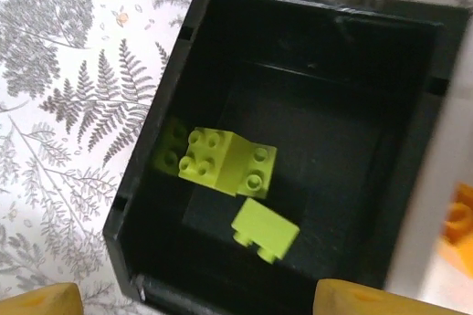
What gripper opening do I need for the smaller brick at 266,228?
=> 20 millimetres
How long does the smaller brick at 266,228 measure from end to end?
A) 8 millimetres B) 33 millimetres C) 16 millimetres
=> B
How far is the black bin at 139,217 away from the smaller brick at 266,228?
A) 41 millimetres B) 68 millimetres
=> B
